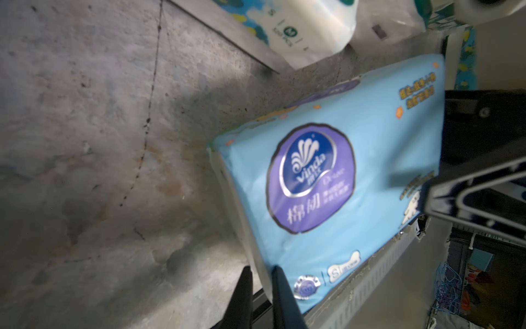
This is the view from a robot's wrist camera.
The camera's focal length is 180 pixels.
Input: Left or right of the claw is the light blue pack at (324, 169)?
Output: right
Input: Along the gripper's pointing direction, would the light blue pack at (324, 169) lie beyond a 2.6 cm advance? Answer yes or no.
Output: no
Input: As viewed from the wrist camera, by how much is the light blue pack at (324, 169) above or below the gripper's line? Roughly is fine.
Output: 5 cm up
